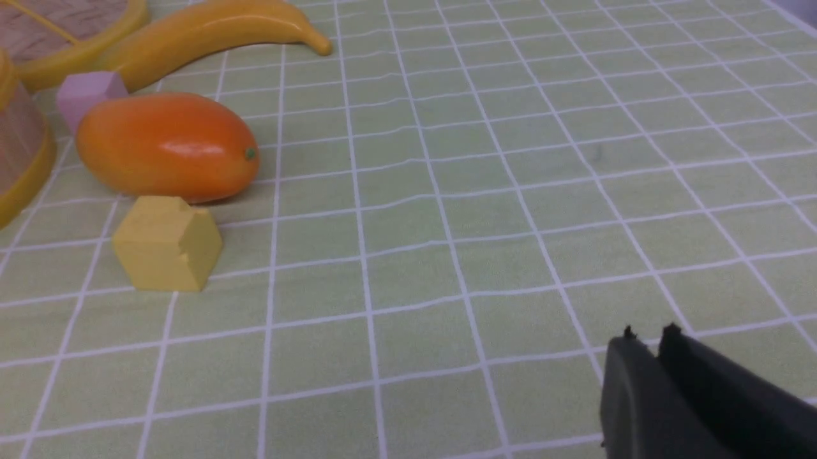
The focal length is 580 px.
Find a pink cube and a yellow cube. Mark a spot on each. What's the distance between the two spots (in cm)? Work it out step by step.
Pink cube: pixel (89, 88), depth ≈ 38.7 cm
Yellow cube: pixel (168, 243), depth ≈ 27.6 cm
Offset across the image ≈ 14.4 cm
Depth offset = 38.7 - 27.6 = 11.1 cm
Straight-line distance = sqrt(offset across the image^2 + depth offset^2) = sqrt(14.4^2 + 11.1^2) = 18.2 cm
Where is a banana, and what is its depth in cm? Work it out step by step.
Position in the image: (214, 26)
Edge pixels: (97, 59), (308, 19)
Size in the image = sqrt((308 - 97)^2 + (59 - 19)^2) = 215 px
Real size ≈ 17.0 cm
Depth = focal length * real size / size in the image = 580 * 17.0 / 215 = 45.9 cm
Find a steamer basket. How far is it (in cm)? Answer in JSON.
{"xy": [27, 138], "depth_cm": 36.3}
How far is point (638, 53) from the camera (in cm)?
45.9
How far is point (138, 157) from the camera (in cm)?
31.7
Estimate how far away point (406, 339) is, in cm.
26.9
